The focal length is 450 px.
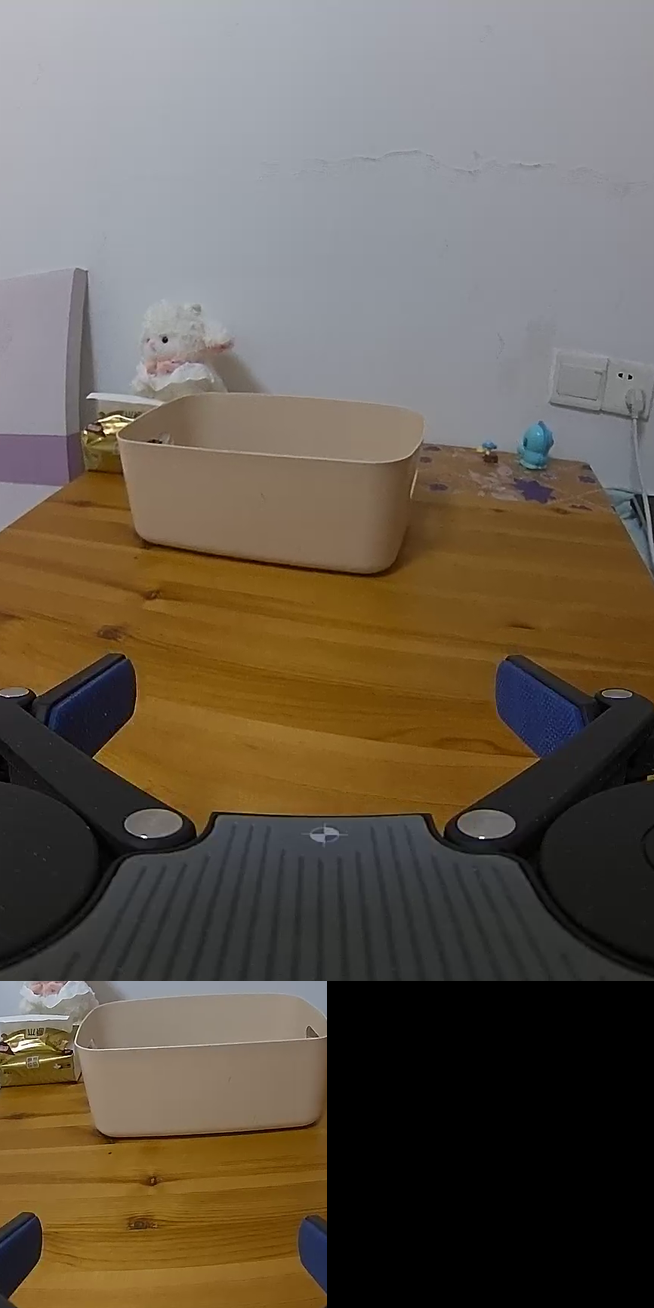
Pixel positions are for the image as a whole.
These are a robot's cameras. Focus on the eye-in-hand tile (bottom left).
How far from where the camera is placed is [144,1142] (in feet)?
1.73

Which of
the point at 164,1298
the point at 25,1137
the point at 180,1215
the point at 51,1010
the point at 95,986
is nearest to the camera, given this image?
the point at 164,1298

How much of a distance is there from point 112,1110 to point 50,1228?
0.16 meters

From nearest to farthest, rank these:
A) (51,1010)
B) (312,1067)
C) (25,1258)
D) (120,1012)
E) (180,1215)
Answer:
(25,1258) → (180,1215) → (312,1067) → (120,1012) → (51,1010)

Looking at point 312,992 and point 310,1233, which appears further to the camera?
point 312,992

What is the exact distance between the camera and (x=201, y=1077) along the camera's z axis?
1.541 ft

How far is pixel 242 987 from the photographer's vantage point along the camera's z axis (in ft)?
2.77

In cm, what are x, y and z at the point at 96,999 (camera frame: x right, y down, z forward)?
(-12.1, -26.0, 77.5)

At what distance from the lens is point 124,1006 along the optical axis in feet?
2.04

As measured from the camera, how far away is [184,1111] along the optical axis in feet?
1.64

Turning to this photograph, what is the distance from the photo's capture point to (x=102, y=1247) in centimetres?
38.9

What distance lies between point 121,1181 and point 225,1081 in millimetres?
153

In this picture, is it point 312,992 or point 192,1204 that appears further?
point 312,992

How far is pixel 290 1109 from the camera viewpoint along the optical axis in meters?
0.50

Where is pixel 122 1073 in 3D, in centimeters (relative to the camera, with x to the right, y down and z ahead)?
(-4.4, -7.5, 47.2)

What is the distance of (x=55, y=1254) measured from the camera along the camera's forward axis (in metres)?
0.38

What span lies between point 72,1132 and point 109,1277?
24.7 cm

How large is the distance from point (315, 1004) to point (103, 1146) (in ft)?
1.94

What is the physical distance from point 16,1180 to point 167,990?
0.53 metres

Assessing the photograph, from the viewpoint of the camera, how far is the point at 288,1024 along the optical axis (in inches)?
24.41

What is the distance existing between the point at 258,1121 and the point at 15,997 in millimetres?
593

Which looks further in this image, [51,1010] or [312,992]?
[312,992]

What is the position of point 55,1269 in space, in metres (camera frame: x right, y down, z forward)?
(-0.093, 0.109, 0.368)
